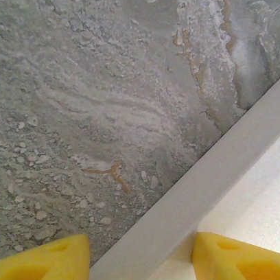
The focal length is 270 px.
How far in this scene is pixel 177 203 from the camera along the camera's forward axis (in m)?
0.100

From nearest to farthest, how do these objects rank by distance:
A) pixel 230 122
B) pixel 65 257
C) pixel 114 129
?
pixel 65 257
pixel 114 129
pixel 230 122

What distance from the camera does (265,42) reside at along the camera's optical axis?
11.8 centimetres

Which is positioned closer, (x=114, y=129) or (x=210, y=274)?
(x=210, y=274)

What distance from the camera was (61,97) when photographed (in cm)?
8.3

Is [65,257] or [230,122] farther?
[230,122]

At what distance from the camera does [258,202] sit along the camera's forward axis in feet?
0.334

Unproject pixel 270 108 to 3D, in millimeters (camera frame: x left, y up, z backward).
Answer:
(-54, 13, -112)

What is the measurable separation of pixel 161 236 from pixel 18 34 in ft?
0.252

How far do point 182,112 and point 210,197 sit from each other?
0.112ft

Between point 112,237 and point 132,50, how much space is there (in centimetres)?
7.1

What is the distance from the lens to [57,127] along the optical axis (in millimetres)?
85

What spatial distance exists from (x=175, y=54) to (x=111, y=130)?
36mm

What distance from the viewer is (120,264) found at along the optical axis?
92mm

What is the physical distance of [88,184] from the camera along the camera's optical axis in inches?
3.74

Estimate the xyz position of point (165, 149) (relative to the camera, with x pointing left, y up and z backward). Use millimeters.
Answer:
(-10, -4, -107)

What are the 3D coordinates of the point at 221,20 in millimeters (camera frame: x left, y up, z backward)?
(-31, 45, -104)

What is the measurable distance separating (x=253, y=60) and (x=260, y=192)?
5.6 centimetres

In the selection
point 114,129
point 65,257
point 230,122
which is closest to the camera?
point 65,257

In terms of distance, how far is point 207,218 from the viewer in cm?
9.1

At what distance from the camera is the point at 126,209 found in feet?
0.347

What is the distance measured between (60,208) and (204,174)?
55 millimetres
